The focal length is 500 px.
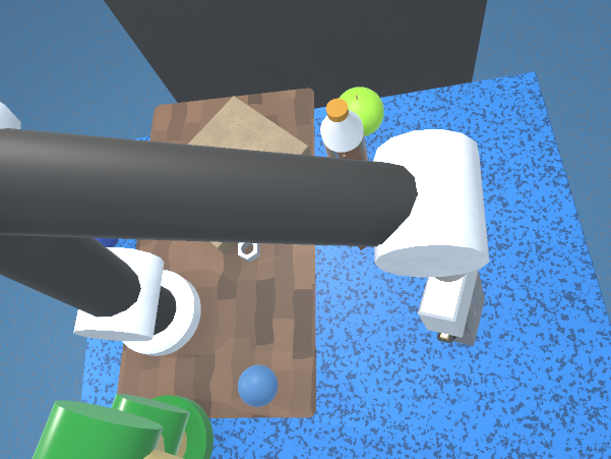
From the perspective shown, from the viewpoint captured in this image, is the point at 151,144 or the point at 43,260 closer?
the point at 151,144

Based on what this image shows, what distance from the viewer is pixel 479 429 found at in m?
0.665

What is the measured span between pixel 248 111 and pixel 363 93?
0.680ft

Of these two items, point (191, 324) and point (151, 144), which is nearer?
point (151, 144)

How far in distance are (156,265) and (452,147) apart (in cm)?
43.4

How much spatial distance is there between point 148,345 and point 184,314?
68mm

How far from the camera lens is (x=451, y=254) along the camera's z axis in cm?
42.4

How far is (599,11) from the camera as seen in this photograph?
167.5 centimetres

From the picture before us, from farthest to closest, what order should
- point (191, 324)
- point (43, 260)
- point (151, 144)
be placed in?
point (191, 324)
point (43, 260)
point (151, 144)

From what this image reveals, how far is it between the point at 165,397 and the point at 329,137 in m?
0.441

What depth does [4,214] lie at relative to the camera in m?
0.336

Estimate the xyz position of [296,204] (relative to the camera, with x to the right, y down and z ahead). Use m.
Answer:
(-0.007, -0.020, 0.389)

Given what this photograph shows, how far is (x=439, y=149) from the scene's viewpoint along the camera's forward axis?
431 mm

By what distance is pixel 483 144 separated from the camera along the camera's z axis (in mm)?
807

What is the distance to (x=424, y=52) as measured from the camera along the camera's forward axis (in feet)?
4.111

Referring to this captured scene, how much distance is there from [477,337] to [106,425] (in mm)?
500

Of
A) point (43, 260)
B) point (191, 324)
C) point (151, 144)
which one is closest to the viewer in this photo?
point (151, 144)

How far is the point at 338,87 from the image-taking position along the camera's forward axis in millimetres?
1359

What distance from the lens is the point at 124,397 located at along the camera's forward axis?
63.4cm

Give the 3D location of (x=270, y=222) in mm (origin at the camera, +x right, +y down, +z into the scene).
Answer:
(-27, -6, 389)

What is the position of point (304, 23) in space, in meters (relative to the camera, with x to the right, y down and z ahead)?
(-0.002, -0.469, 1.138)

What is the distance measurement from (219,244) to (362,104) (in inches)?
12.49
